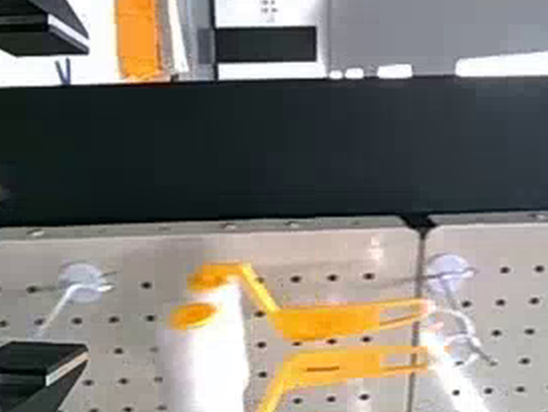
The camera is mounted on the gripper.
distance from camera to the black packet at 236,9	not visible
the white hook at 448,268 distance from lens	344 millimeters
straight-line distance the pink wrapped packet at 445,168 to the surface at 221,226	not visible
